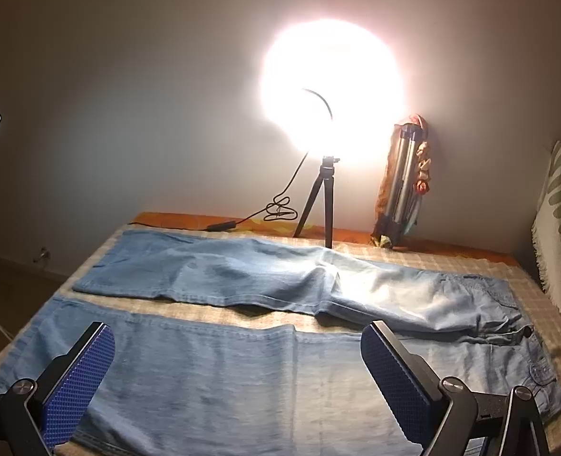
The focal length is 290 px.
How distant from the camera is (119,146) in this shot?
643mm

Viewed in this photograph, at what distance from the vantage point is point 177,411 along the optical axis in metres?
0.26

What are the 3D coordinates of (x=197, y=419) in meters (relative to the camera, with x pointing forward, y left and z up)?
(0.259, 0.084, -0.208)

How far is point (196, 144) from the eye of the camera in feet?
2.09

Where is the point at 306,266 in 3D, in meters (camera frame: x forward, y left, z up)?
(0.537, -0.049, -0.070)

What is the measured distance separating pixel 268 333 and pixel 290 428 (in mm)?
146

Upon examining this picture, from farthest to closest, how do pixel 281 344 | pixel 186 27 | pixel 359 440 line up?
pixel 186 27 → pixel 281 344 → pixel 359 440

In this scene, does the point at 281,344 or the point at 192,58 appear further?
the point at 192,58

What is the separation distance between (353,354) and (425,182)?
416 mm

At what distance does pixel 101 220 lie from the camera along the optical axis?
2.435 feet

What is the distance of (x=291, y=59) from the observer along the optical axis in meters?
0.53

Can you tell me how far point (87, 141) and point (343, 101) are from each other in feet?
2.14

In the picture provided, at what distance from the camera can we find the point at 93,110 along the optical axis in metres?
0.60

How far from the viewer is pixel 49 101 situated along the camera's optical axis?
1.913 feet

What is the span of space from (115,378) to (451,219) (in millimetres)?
799

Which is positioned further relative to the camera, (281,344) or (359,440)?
(281,344)

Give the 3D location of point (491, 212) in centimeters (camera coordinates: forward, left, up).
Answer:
(66.5, -59.8, 4.9)

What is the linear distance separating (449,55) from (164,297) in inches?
30.21

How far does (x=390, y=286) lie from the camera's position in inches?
20.39

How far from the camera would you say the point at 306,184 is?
2.163 feet

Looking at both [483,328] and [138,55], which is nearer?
[483,328]

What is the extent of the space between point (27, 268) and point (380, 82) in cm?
137.8

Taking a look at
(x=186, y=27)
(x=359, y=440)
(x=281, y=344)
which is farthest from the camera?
(x=186, y=27)
